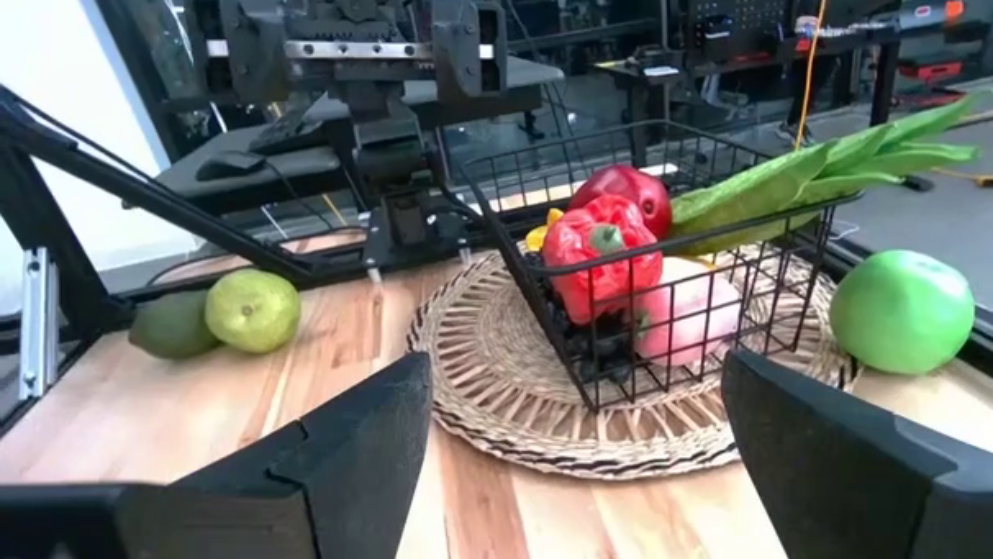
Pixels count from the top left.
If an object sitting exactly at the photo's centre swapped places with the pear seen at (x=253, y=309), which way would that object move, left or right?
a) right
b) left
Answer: b
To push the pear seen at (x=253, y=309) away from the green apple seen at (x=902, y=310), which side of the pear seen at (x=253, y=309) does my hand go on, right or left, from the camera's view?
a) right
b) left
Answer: a
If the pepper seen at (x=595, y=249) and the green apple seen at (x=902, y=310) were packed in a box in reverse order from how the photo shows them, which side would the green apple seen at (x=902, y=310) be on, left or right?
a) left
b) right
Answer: a
